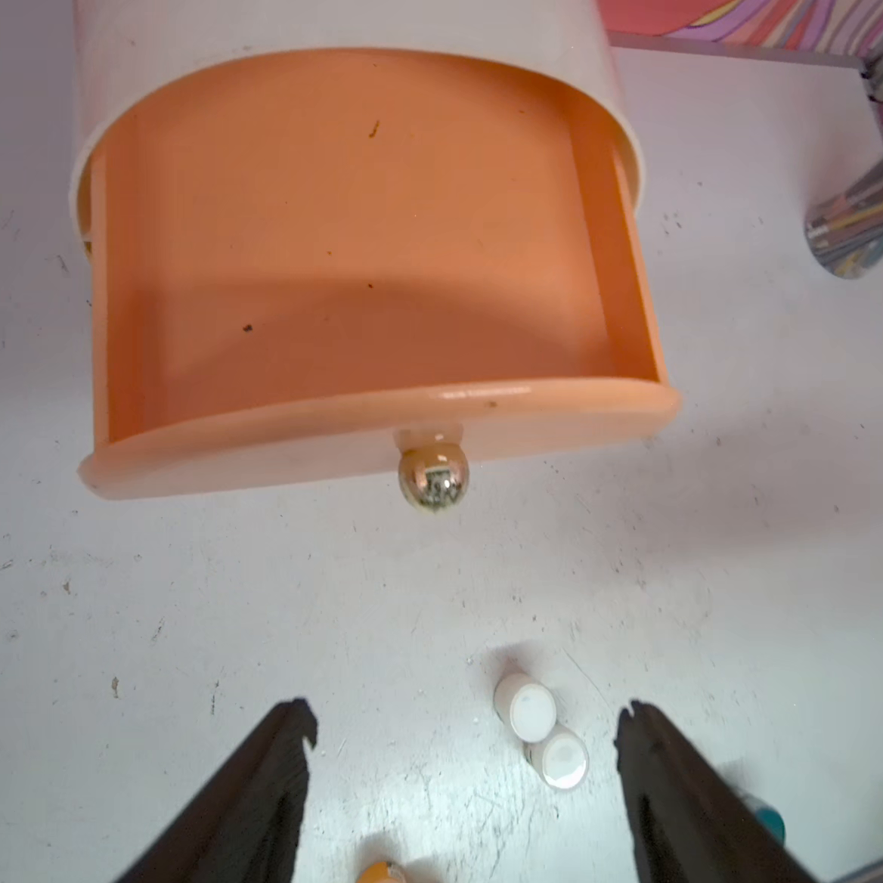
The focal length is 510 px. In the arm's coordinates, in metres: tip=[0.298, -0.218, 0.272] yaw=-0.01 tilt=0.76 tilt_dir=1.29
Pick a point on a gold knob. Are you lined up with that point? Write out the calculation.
Gold knob: pixel (432, 479)
Going straight down, the gripper lands at: (367, 626)
Offset right in the image ≈ 0.001 m
Offset up in the image ≈ 0.052 m
Image right, in the arm's axes = (cos(yaw), sin(yaw)) = (cos(-0.01), sin(-0.01)) = (1.000, -0.010)
Image up, in the arm's axes = (-sin(yaw), cos(yaw)) = (0.010, 1.000)
Move = offset right × image right + offset up × image up = 0.001 × (1.000, -0.010) + 0.052 × (0.010, 1.000) = (0.002, 0.052) m
New position = tip + move = (0.298, -0.218) + (0.002, 0.052) = (0.300, -0.166) m
Distance to move = √(0.002² + 0.052²) = 0.052 m
Lined up (within 0.02 m)? 0.052 ≥ 0.02, so no
